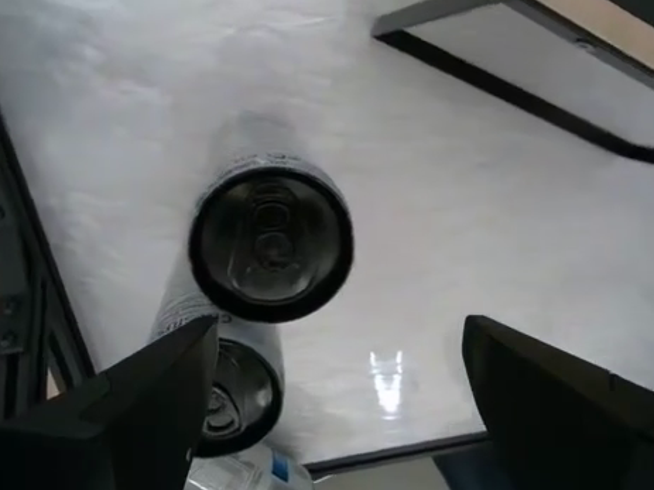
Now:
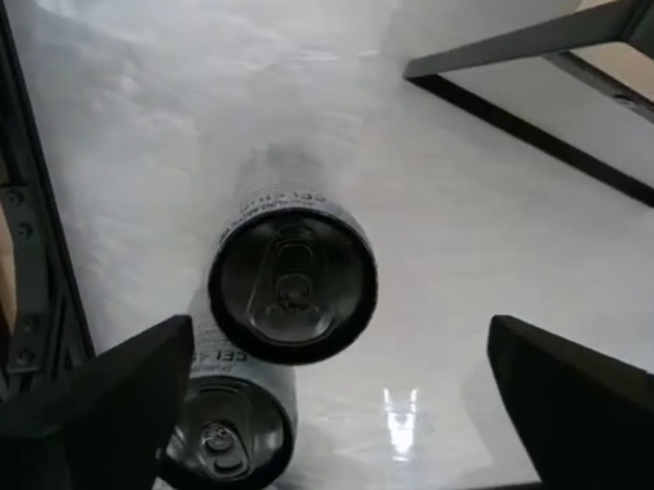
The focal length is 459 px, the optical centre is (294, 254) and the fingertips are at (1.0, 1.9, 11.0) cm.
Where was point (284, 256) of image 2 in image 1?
[261, 216]
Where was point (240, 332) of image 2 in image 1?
[223, 294]
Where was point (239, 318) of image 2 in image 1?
[221, 281]
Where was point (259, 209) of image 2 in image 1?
[233, 171]
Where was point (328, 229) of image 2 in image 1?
[303, 187]
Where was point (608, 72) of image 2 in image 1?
[566, 16]
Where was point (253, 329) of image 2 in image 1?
[235, 290]
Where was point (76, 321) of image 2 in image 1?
[58, 300]
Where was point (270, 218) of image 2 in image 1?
[244, 179]
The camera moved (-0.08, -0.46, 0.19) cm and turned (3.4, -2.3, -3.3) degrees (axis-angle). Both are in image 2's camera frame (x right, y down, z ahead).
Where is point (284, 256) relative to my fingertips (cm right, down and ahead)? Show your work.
Match in image 1: (261, 216)
Lens distortion: small
With the camera's turn undone = (261, 216) rotated by (-3.4, 2.3, 3.3) degrees = (281, 242)
Shift in y = 242 - 256 = -14 px
Pixels from centre = 242 - 254 = -12 px
Depth = (focal length · move down - pixels from centre · move ahead) / shift = (459 · (-0.46) - (-12) · 0.19) / (-14) = (-211.14 - (-2.28)) / (-14) = -208.86 / (-14) = 14.9 cm
Right of the camera = (x - centre x) · depth / focal length = (284 - 294) · 14.9 / 459 = -0.3 cm
Down from the camera = (y - centre y) · depth / focal length = (256 - 254) · 14.9 / 459 = 0.1 cm
Offset = (right, down, depth) - fingertips = (-0.3, 0.1, 14.9) - (1.0, 1.9, 11.0) = (-1.3, -1.8, 3.9) cm
If I closed now, would that point be between the fingertips? no
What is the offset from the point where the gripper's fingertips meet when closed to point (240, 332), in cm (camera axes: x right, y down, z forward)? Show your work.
Match in image 1: (223, 294)
Lens distortion: small
With the camera's turn undone = (223, 294) rotated by (-3.4, 2.3, 3.3) degrees = (238, 318)
Shift in y = 318 - 332 = -14 px
Pixels from centre = 318 - 254 = 64 px
Depth = (focal length · move down - pixels from centre · move ahead) / shift = (459 · (-0.46) - 64 · 0.19) / (-14) = (-211.14 - 12.16) / (-14) = -223.3 / (-14) = 16.0 cm
Right of the camera = (x - centre x) · depth / focal length = (240 - 294) · 16.0 / 459 = -1.9 cm
Down from the camera = (y - centre y) · depth / focal length = (332 - 254) · 16.0 / 459 = 2.7 cm
Offset = (right, down, depth) - fingertips = (-1.9, 2.7, 16.0) - (1.0, 1.9, 11.0) = (-2.9, 0.8, 5.0) cm
If I closed now, would that point be between the fingertips? no
